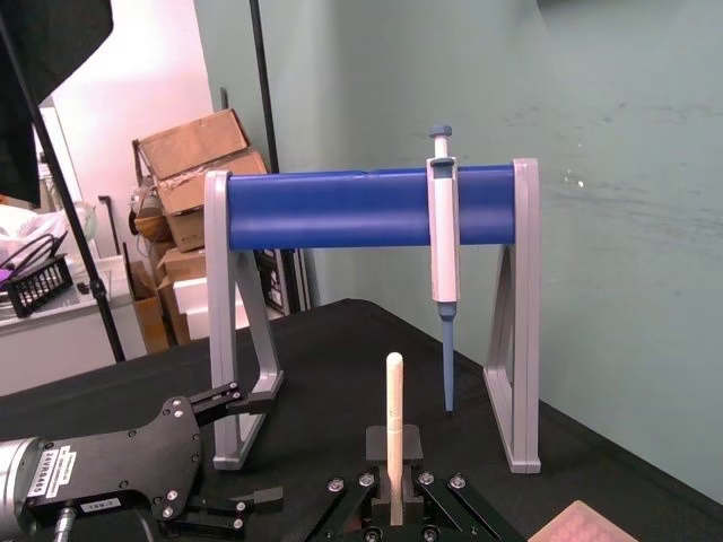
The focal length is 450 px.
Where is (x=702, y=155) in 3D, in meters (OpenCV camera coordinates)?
(0.418, -0.153, 0.548)

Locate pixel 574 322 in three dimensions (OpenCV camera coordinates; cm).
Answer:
(35.9, 7.6, 76.3)

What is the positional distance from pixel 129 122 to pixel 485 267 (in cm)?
207.1

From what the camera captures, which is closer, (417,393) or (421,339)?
(417,393)

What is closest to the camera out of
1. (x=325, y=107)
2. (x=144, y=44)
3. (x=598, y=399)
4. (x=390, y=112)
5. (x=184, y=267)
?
(x=598, y=399)

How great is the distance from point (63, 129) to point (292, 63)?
133.8 cm

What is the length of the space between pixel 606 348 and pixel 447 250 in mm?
505

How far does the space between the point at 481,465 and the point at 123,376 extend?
474 millimetres

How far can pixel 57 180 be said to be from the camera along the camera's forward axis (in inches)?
35.81

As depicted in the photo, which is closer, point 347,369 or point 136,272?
point 347,369

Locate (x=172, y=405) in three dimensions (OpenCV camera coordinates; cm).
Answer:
(-13.9, 9.2, 31.8)

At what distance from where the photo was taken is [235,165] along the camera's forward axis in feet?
5.382

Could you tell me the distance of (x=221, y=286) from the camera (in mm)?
404

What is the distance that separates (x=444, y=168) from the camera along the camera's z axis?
36.1cm

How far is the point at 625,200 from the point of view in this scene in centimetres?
64.0

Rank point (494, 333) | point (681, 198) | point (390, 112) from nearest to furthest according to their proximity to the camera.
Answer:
point (494, 333)
point (681, 198)
point (390, 112)

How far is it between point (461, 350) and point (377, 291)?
1.203ft

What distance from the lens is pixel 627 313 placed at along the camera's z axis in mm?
677

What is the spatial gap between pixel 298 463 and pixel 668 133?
23.87 inches

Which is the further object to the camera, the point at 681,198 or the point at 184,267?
the point at 184,267

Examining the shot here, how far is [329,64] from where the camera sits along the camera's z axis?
1.253 meters

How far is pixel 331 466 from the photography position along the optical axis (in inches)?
16.93

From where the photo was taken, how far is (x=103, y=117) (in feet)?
7.038
